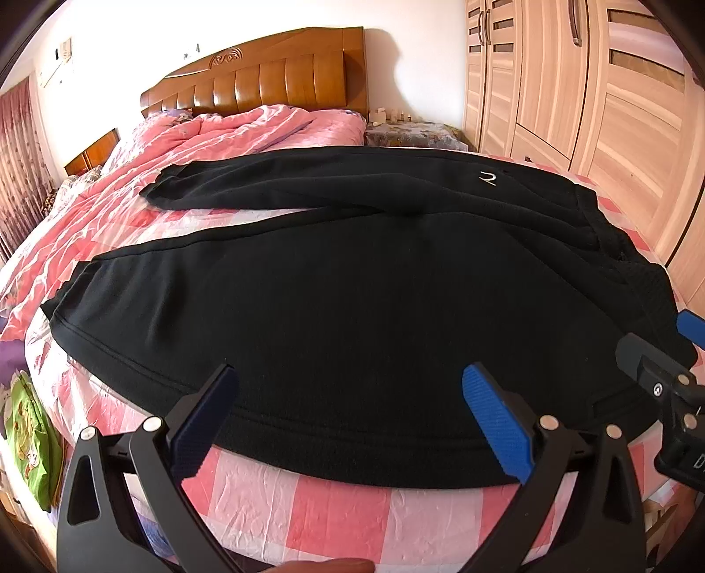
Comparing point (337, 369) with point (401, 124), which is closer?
point (337, 369)

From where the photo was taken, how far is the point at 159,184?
0.474 m

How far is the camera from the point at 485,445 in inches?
5.72

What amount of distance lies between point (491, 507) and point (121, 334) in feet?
1.258

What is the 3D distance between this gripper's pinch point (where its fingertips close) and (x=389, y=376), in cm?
7.4

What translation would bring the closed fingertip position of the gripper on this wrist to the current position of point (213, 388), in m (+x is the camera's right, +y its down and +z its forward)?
(-0.051, 0.000, -0.043)

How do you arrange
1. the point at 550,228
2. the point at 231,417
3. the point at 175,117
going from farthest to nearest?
the point at 175,117 → the point at 550,228 → the point at 231,417

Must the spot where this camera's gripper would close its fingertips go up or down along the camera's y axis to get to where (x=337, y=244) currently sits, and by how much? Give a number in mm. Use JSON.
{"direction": "up", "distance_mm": 89}

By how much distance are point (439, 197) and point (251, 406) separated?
0.966 feet

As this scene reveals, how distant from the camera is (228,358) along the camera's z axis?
0.692ft

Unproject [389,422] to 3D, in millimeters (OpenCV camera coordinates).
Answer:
(26, 86, 168)

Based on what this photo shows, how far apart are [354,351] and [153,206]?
53.0 centimetres

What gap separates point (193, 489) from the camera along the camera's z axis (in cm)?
13.0

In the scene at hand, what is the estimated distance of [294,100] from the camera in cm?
130.8

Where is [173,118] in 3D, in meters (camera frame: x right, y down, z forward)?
(-1.111, -1.100, 1.174)

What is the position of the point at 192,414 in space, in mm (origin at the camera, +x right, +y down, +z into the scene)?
(-52, 40, 73)

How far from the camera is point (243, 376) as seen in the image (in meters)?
0.199

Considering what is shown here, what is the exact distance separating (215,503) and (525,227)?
1.324 ft

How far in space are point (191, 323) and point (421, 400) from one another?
0.726ft

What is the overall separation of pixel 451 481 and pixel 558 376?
0.124m

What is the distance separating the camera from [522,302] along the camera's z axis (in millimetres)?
219

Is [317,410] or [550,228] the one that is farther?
[550,228]

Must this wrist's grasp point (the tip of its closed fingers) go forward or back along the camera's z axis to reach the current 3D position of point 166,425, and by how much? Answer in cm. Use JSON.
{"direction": "back", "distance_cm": 6.6}

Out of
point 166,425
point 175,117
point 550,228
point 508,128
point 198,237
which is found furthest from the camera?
point 175,117

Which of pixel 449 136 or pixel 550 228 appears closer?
pixel 550 228

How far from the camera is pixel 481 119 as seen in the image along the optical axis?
1107 millimetres

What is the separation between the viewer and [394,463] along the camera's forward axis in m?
0.147
